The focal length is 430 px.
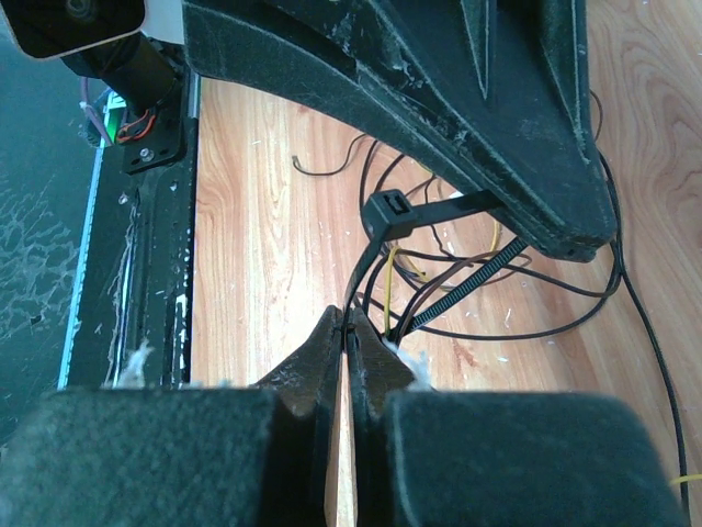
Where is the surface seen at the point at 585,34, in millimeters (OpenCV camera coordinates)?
(57, -54, 101)

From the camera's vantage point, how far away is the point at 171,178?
41.8 cm

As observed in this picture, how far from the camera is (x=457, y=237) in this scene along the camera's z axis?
0.30 m

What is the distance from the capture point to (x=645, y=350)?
239 mm

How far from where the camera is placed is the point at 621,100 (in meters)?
0.30

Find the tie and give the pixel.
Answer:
[386, 211]

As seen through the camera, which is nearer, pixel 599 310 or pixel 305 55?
pixel 305 55

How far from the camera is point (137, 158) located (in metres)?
0.44

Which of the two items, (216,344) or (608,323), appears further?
(216,344)

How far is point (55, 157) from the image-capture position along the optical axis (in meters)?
0.49

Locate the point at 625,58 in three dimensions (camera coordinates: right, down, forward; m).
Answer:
(0.204, -0.148, 0.309)

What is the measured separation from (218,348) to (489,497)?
324mm

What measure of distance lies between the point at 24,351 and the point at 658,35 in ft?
1.94

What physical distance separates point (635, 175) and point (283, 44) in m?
0.26

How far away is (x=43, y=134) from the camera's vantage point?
1.704 feet

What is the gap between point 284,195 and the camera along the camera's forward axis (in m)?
0.36

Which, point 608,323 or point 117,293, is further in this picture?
point 117,293
